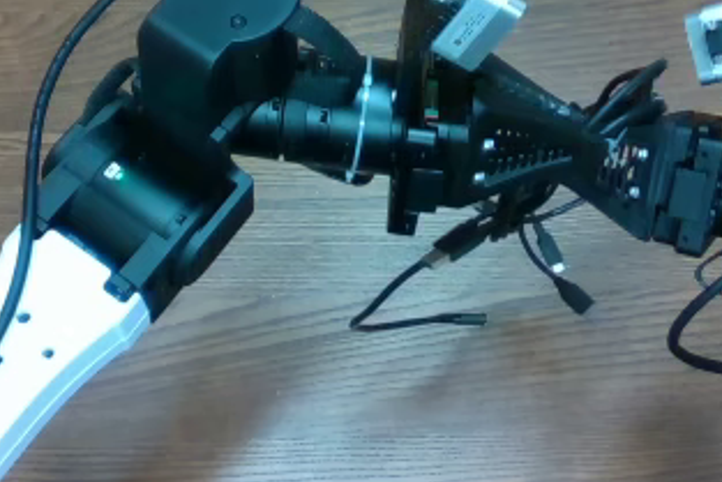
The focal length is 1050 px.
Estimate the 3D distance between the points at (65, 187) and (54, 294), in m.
0.05
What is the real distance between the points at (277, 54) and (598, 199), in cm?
24.0
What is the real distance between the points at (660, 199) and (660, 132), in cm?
3.6
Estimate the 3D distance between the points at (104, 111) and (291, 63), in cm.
9.3
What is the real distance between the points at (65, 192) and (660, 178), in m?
0.31
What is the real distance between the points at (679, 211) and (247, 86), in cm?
26.5
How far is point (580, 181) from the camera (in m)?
0.60
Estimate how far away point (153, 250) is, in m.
0.45
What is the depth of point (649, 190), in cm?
57.3
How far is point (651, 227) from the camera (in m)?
0.57
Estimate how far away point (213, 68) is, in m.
0.41
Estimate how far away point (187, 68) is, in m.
0.41
